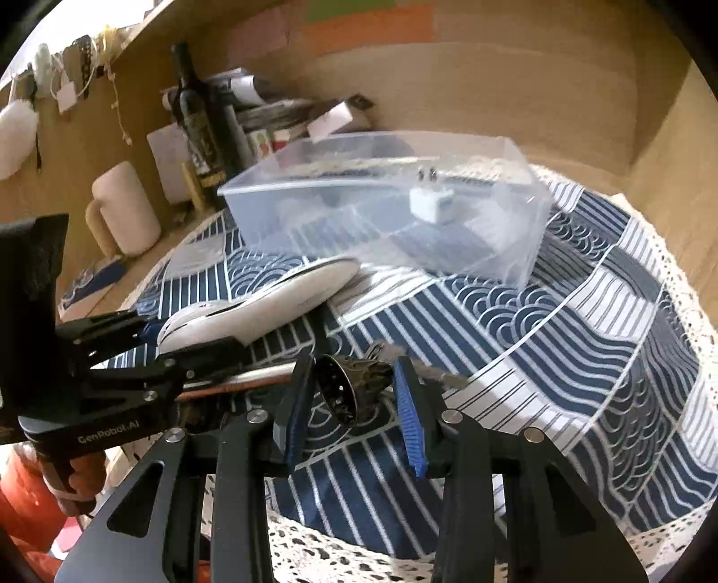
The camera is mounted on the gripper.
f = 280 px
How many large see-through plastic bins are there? There is one large see-through plastic bin.
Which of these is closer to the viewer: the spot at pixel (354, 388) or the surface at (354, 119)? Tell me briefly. The spot at pixel (354, 388), I think.
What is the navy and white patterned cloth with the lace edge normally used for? It is normally used to cover and decorate a table.
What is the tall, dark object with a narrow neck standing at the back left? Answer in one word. Bottle
